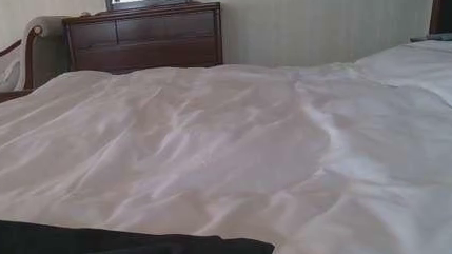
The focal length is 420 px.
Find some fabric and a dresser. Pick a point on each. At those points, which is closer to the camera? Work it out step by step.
Fabric: at (347, 164), depth ~ 55.4 cm
Dresser: at (178, 35), depth ~ 294.9 cm
Depths: 55.4 < 294.9
Answer: fabric
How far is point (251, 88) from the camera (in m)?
1.14
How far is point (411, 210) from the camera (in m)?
0.42
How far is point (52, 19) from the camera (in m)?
2.94
